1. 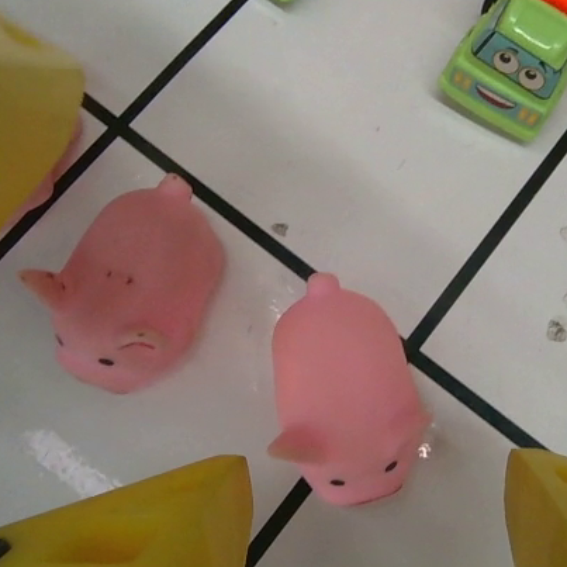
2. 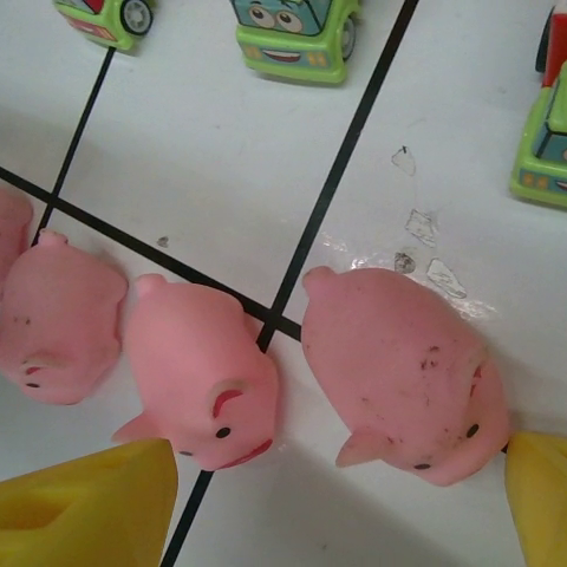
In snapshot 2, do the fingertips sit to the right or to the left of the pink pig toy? left
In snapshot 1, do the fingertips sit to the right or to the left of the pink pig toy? right
